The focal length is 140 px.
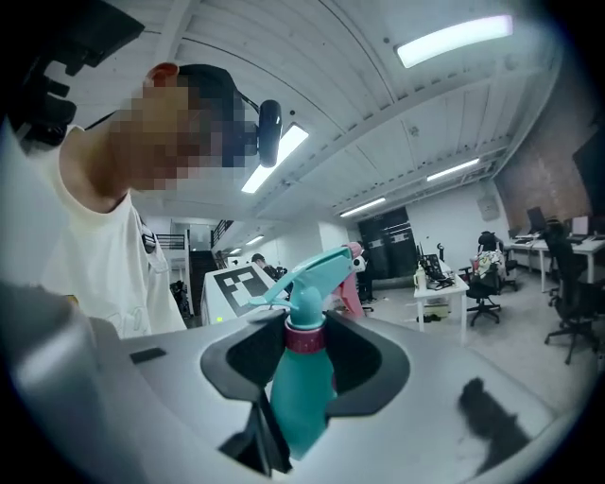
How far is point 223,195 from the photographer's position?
254.2cm

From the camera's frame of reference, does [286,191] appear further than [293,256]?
No

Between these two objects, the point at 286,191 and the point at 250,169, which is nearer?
the point at 250,169

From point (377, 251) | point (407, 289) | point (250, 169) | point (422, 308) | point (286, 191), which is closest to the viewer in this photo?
point (422, 308)

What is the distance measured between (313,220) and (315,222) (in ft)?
0.280

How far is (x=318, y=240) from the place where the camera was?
3674mm

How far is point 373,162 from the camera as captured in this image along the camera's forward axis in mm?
2326

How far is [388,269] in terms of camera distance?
4698 millimetres

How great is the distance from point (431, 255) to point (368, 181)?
2.364m

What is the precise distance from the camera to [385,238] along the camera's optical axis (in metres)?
4.784

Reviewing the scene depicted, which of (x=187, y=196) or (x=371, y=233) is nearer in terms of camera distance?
(x=187, y=196)

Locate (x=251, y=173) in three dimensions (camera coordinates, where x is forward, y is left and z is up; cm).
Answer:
(160.3, 67.4, 85.7)

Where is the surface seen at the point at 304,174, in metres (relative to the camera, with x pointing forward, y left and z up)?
(2.164, 0.024, 1.098)

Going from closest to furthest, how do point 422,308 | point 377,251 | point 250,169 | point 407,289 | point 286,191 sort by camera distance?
point 422,308
point 250,169
point 286,191
point 407,289
point 377,251

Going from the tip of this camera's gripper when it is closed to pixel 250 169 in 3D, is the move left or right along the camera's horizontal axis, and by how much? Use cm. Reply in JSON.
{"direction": "left", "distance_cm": 88.8}

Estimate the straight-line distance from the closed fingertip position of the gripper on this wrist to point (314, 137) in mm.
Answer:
2125

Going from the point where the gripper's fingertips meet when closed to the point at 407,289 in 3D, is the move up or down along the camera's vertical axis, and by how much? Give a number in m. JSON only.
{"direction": "down", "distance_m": 1.454}

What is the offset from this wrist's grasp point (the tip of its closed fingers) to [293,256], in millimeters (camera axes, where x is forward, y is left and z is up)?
(4199, 383, -379)

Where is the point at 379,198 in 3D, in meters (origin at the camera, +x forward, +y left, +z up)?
(2.993, -1.682, 1.002)

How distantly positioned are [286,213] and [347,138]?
276.6 cm

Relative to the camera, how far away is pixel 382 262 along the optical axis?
486.5cm

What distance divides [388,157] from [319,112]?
5.419 feet

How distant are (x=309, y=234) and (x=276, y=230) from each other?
1534 millimetres

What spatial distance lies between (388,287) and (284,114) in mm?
5570

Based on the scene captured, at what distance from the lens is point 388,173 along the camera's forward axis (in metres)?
2.724

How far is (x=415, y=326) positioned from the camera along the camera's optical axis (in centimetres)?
182.2

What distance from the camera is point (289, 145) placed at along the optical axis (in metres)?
1.260
